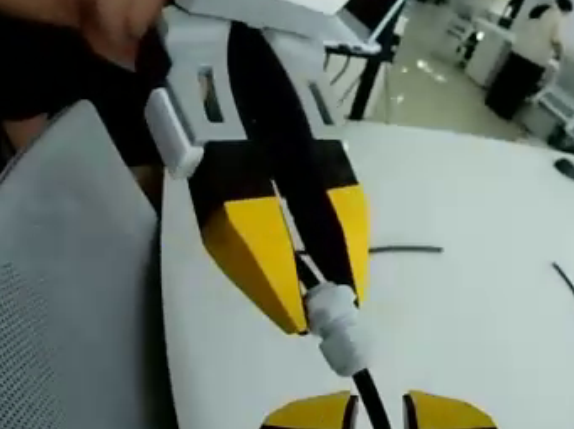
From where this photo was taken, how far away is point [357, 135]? 0.613m
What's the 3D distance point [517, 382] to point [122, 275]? 0.432m
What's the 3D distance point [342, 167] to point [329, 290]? 0.050m
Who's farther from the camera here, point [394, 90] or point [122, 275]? point [394, 90]
